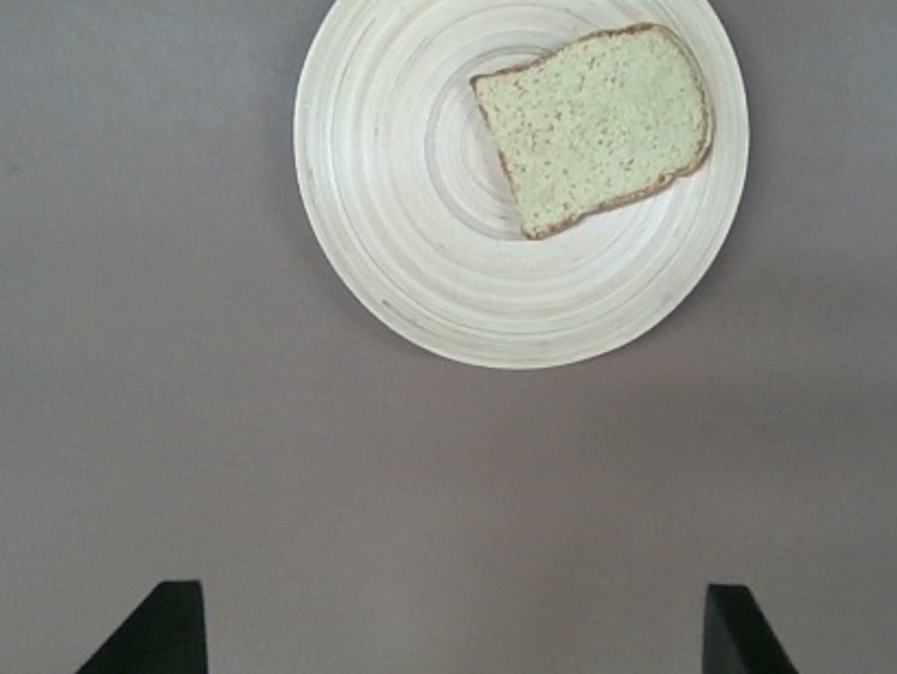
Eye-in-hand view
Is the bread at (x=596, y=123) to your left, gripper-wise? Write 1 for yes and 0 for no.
0
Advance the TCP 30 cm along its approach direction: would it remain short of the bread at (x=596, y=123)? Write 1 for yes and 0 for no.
1
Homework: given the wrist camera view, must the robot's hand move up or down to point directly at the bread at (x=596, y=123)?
up
